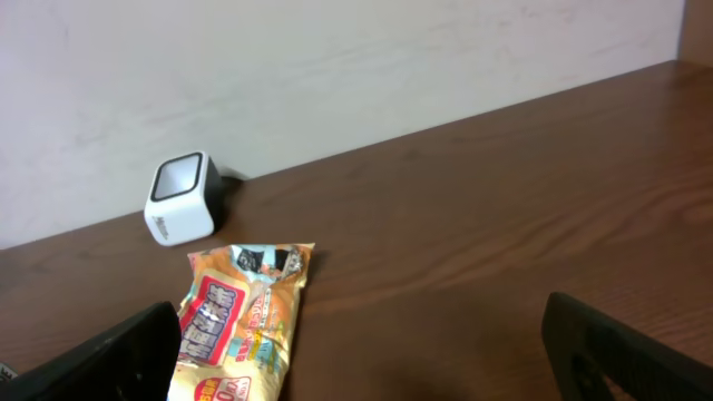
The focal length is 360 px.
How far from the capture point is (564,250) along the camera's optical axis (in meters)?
0.304

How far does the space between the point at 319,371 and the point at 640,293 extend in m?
0.238

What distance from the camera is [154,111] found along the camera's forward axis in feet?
1.826

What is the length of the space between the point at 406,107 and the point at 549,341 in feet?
1.696

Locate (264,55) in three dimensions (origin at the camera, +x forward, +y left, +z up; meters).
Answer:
(0.525, 0.129, 0.210)

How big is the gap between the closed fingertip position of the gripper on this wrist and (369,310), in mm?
223

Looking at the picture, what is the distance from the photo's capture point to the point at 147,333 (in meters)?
0.081

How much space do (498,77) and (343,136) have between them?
0.848 feet

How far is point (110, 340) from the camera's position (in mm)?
73

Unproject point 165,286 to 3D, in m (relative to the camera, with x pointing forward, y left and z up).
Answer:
(0.419, 0.219, -0.102)

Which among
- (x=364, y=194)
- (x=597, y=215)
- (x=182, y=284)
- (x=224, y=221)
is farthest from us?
(x=224, y=221)

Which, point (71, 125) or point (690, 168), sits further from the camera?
point (71, 125)

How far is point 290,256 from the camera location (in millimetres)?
338

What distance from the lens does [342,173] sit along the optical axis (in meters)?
0.540

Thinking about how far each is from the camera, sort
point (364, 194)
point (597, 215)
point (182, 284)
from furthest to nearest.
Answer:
point (364, 194) > point (182, 284) > point (597, 215)

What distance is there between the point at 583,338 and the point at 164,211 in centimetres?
49.0

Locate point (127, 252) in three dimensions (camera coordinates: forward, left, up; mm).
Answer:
(517, 325, -77)

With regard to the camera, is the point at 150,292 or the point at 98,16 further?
the point at 98,16

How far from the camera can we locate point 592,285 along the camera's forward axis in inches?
10.58

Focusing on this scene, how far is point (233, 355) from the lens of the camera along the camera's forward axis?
0.268 meters

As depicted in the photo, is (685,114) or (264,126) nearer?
(685,114)

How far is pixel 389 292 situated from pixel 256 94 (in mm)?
381

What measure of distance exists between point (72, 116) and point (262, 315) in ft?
1.616

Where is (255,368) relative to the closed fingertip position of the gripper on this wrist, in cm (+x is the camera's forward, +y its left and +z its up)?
(16.1, 6.9, -8.6)

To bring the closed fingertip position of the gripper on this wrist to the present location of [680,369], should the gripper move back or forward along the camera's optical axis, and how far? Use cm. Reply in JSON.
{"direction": "back", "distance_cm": 3.7}

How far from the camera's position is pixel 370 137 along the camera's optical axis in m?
0.595

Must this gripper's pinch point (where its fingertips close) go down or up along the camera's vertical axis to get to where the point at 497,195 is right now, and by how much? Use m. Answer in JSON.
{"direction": "up", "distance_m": 0.039}
